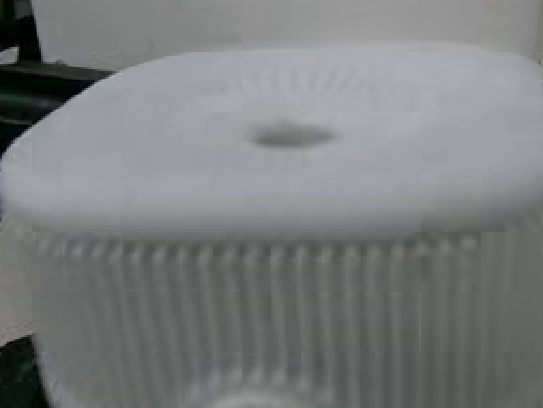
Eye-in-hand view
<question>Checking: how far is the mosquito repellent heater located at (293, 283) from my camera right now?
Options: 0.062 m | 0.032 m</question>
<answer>0.062 m</answer>
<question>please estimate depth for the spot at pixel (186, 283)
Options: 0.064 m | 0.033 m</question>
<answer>0.064 m</answer>
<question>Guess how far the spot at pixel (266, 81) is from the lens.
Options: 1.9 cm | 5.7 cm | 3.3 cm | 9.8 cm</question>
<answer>9.8 cm</answer>
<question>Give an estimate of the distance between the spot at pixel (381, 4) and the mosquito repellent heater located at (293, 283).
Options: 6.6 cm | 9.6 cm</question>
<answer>6.6 cm</answer>
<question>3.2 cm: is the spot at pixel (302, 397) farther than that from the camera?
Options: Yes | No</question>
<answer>Yes</answer>
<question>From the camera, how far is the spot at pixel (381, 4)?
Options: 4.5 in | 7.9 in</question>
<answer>4.5 in</answer>
